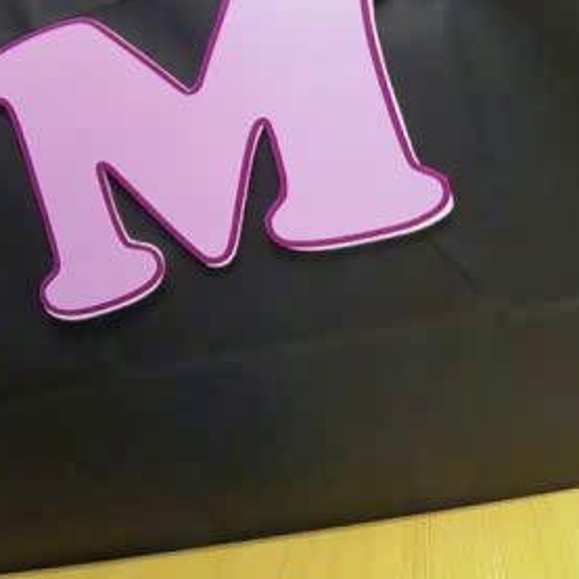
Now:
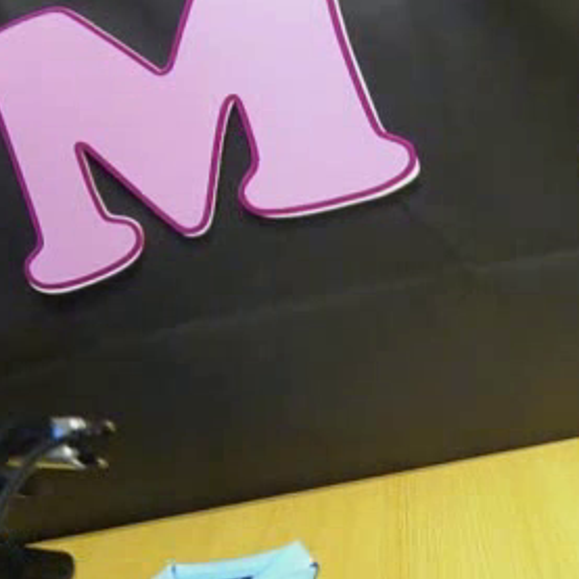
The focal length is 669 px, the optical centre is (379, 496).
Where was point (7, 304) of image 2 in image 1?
[21, 327]
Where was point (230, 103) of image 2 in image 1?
[260, 127]
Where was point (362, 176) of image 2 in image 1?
[394, 210]
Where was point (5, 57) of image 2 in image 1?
[28, 68]
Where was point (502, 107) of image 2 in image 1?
[540, 142]
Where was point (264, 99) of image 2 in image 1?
[295, 124]
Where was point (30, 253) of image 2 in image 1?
[46, 276]
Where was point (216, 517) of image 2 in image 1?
[230, 554]
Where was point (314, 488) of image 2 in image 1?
[330, 525]
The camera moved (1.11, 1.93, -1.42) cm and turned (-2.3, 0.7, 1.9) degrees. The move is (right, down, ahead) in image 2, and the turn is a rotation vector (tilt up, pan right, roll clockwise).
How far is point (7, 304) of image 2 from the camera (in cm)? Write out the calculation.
Same point in image 1: (21, 327)
Lens distortion: too large to triangulate
Estimated depth ≈ 57.5 cm
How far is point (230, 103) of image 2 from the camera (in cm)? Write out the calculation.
Same point in image 1: (260, 127)
Lens distortion: too large to triangulate
Estimated depth ≈ 46.3 cm
